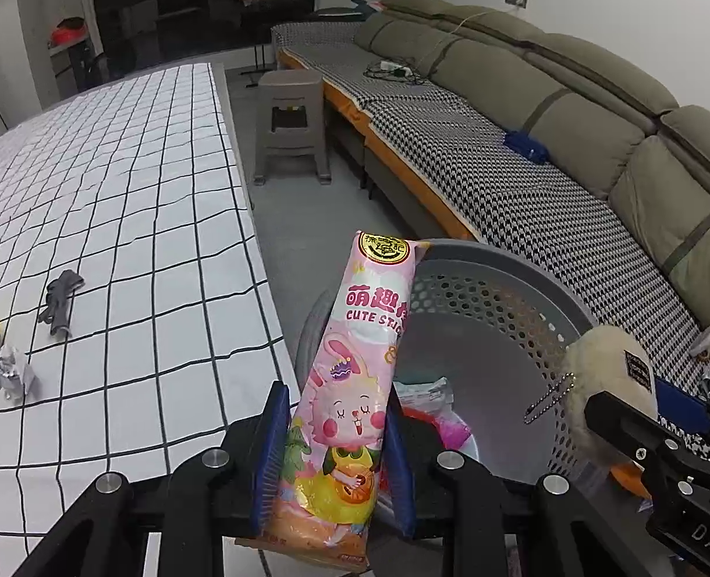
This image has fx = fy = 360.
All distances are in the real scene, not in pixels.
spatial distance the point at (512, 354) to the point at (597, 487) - 196 mm
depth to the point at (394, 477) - 84 mm
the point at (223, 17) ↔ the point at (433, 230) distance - 3196 mm
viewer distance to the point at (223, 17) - 2538 mm
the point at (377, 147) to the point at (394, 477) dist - 1278 mm
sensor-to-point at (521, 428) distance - 346 mm
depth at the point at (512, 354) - 363 mm
